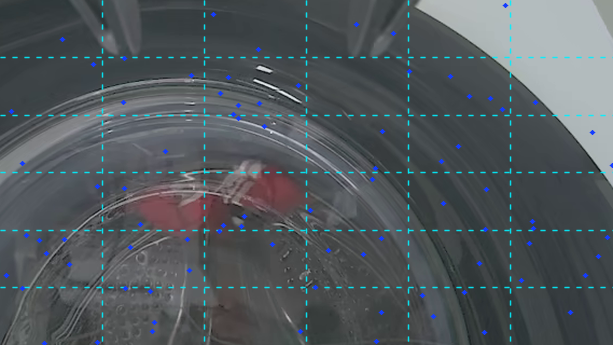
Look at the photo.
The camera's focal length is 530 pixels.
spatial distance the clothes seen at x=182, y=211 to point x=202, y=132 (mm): 66
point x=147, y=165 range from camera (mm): 352
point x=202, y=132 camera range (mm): 335
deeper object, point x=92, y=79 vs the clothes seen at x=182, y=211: clothes seen at x=182, y=211
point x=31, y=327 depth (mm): 309
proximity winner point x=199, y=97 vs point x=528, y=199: point x=528, y=199
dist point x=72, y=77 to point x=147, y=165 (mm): 82
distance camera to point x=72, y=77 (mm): 296
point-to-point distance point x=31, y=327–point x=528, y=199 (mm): 289
